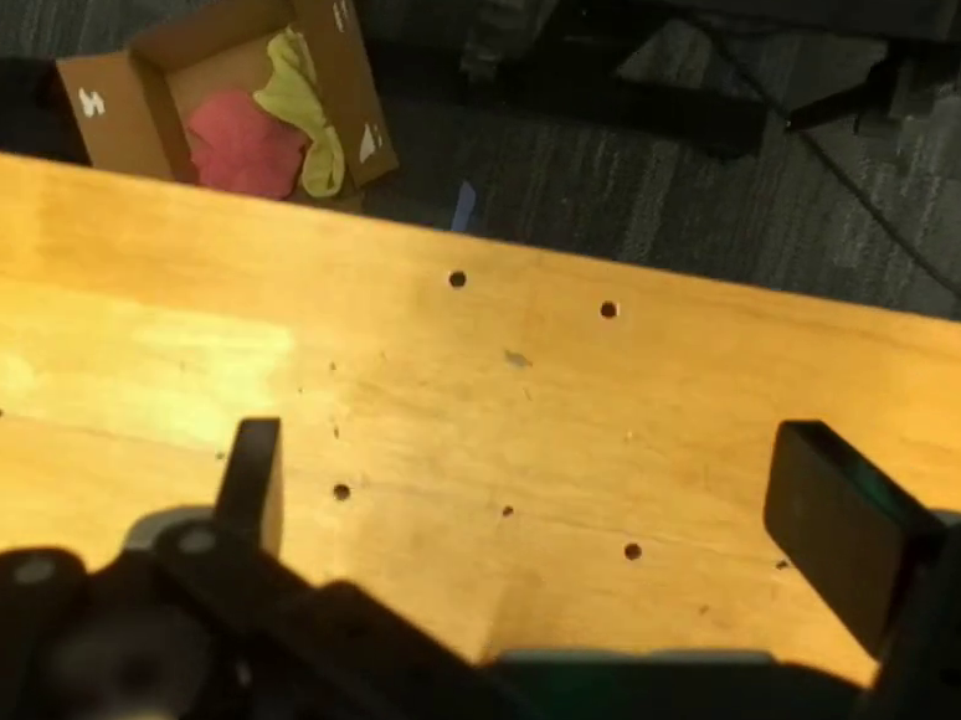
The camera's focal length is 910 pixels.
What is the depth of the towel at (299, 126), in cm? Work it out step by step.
Physical span ~ 24.6 cm
Edge pixels: (270, 42), (323, 196)
Apparent span = sqrt((323 - 270)**2 + (196 - 42)**2) = 163 px
Distance = focal length * physical span / apparent span = 910 * 24.6 / 163 = 137.3 cm
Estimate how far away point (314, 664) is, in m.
0.09
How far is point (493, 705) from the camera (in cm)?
7.8
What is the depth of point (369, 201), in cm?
141.2
